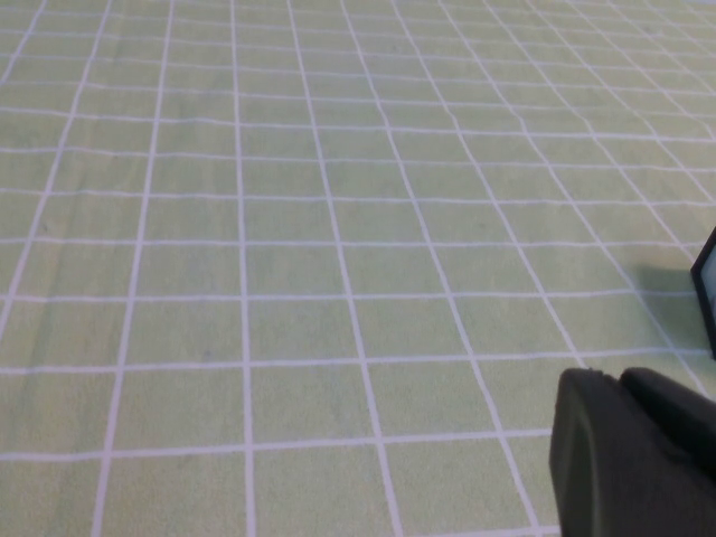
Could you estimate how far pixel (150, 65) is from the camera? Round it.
Pixel (150, 65) sits about 46 centimetres away.
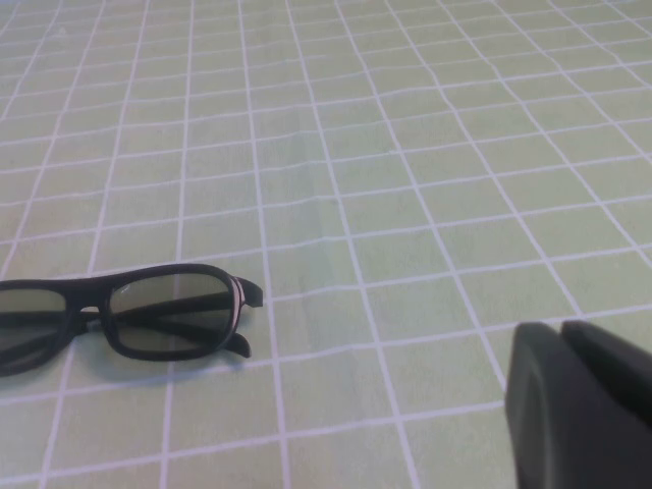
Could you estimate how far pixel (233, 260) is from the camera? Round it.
Pixel (233, 260) sits about 34 centimetres away.
